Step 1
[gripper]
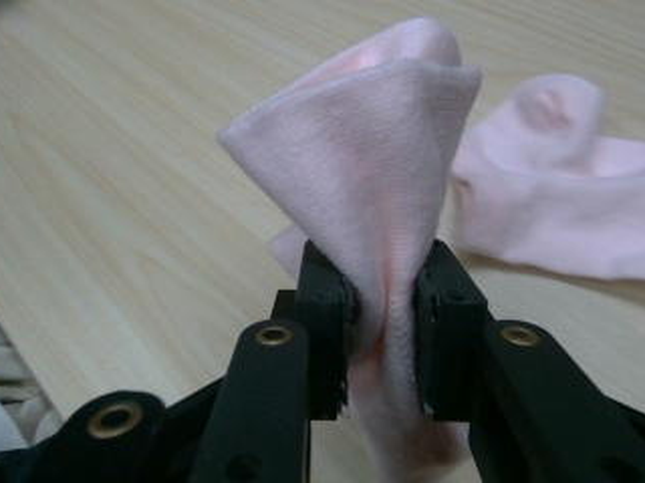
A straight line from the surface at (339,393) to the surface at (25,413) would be 25.3 cm long.
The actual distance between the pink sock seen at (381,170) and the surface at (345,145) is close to 0.8 cm.
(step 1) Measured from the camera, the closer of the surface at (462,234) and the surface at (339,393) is the surface at (339,393).
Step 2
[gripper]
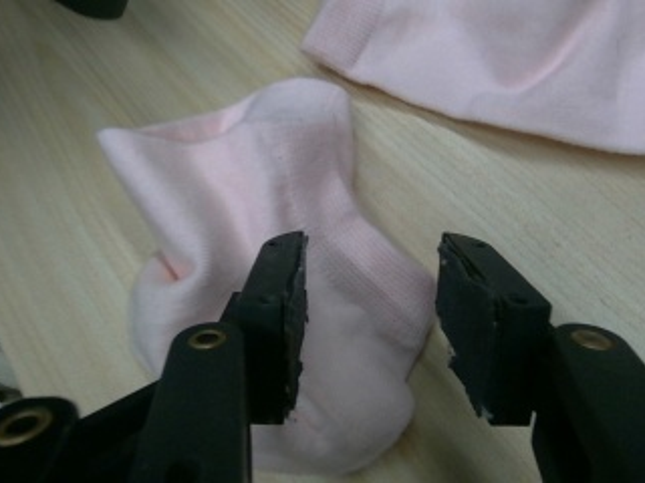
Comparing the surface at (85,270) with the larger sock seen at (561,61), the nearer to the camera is the larger sock seen at (561,61).
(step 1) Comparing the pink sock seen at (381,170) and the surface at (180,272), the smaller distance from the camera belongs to the pink sock seen at (381,170).
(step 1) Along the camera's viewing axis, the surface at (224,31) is 27.4 cm out.
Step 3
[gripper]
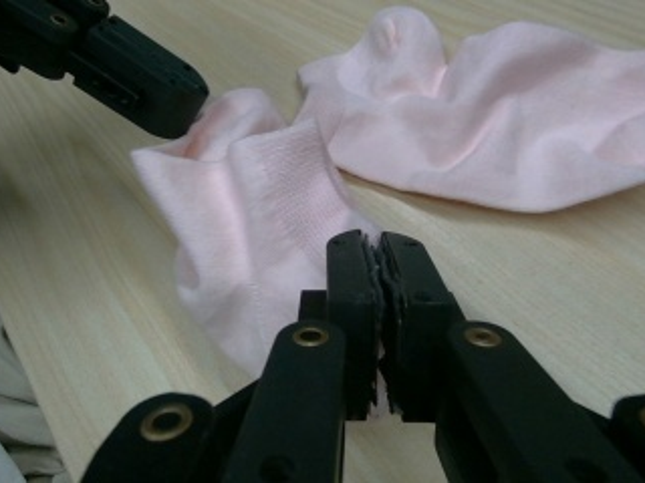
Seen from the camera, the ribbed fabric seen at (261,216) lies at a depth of 9.9 cm.
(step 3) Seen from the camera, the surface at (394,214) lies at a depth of 17.8 cm.
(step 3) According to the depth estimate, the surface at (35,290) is 19.4 cm from the camera.
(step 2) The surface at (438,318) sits 9.9 cm from the camera.
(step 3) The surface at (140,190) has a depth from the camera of 21.2 cm.
